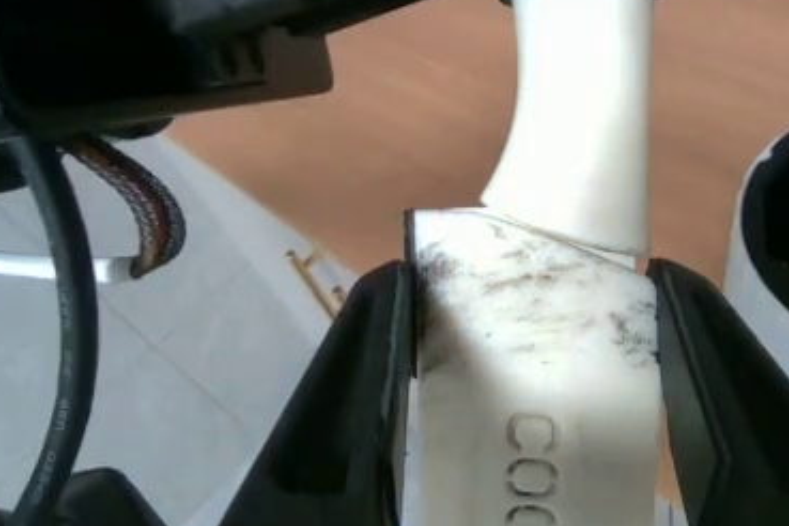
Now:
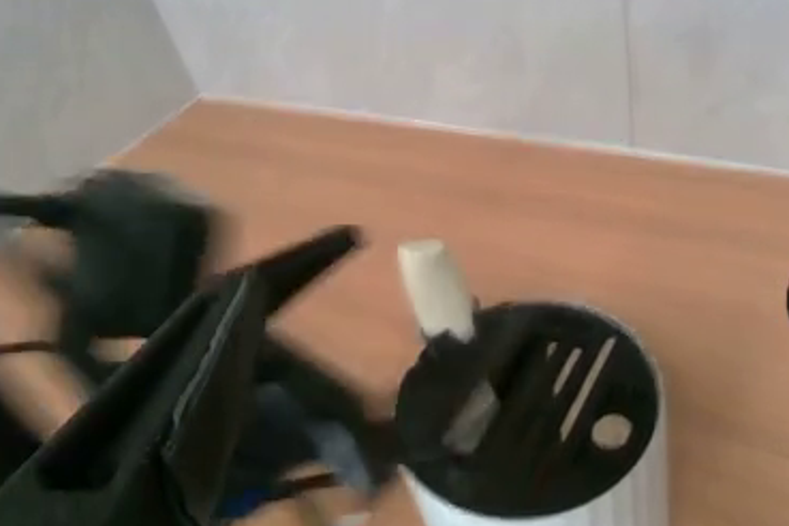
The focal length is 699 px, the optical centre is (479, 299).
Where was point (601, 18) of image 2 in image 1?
out of view
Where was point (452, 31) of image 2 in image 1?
out of view
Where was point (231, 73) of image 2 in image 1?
out of view
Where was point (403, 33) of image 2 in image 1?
out of view
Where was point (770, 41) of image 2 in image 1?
out of view
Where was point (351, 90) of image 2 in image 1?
out of view
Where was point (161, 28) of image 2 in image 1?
out of view
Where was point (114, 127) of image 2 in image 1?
out of view
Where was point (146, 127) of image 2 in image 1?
out of view
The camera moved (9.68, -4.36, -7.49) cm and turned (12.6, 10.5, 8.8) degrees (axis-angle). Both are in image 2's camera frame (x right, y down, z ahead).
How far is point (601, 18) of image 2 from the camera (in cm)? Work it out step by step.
Match in image 1: out of view, so can't triangulate
Estimated depth ≈ 74.7 cm
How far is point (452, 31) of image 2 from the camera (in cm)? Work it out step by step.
Match in image 1: out of view, so can't triangulate
Estimated depth ≈ 85.2 cm
